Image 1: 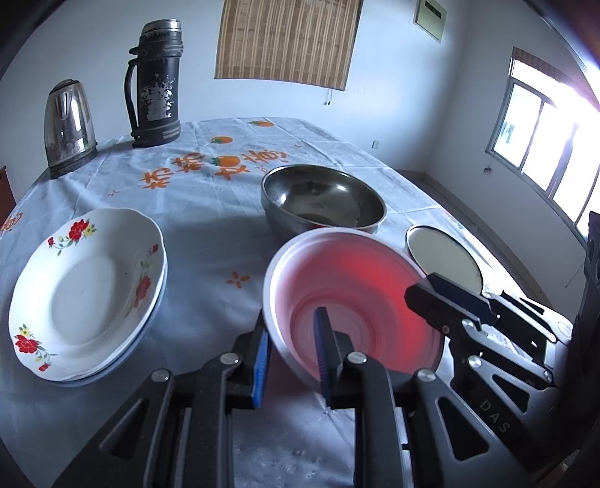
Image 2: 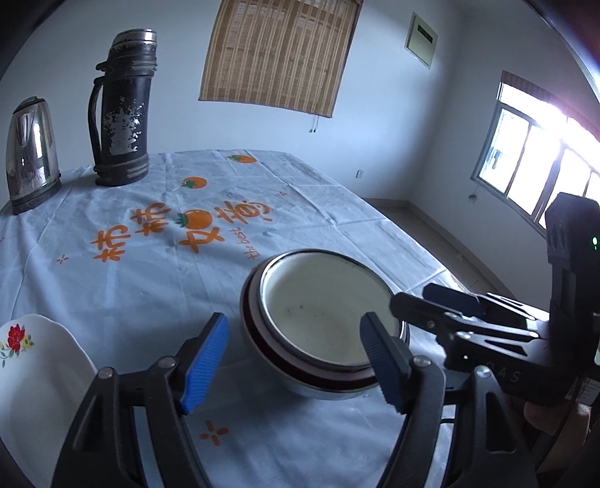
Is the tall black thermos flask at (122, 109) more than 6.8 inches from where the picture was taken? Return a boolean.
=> true
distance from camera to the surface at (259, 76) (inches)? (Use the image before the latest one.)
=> 54.7 inches
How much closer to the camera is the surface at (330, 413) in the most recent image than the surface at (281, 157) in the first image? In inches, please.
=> 10.9 inches
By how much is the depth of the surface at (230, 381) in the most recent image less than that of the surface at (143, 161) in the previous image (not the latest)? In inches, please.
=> 8.1 inches
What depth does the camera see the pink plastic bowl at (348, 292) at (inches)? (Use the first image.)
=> 6.7 inches
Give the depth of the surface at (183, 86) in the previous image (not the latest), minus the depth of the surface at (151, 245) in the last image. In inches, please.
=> 37.6 inches
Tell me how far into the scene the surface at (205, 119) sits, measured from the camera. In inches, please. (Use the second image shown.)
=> 54.7 inches
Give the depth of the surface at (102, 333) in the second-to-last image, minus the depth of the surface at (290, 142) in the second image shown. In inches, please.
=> -67.0 inches
